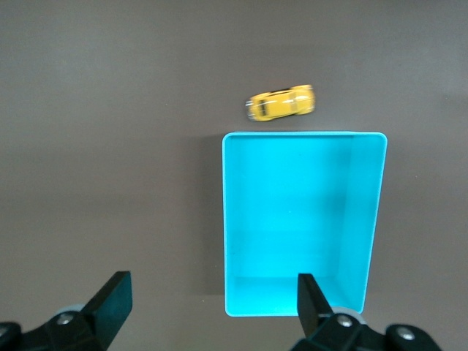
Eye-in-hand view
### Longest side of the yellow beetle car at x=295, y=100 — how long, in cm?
My estimate is 12.0 centimeters.

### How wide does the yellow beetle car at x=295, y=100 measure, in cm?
It measures about 4.3 centimeters.

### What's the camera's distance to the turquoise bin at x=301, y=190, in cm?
Roughly 53.3 centimeters.

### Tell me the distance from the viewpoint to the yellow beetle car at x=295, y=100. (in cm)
Estimated at 48.3 centimeters.

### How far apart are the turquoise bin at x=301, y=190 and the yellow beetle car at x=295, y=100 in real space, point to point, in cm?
Estimated: 16.5 centimeters.

